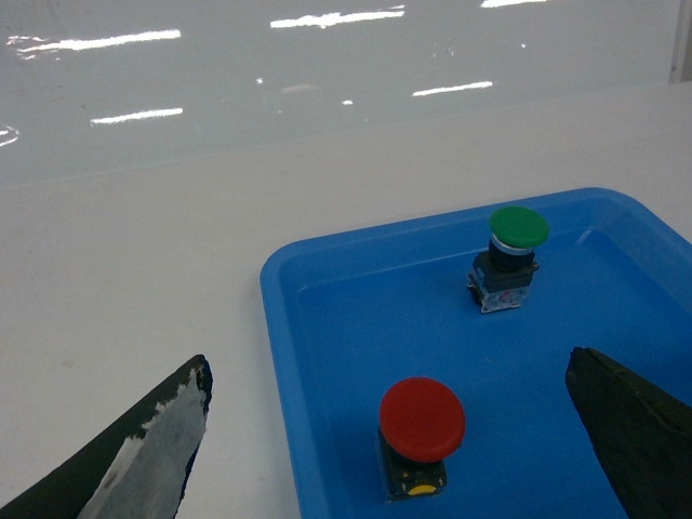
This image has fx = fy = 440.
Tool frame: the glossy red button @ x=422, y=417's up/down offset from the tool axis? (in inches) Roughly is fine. Down by 3in
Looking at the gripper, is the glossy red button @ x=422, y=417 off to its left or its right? Right
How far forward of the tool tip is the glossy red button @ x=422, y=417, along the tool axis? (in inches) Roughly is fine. Around 2in
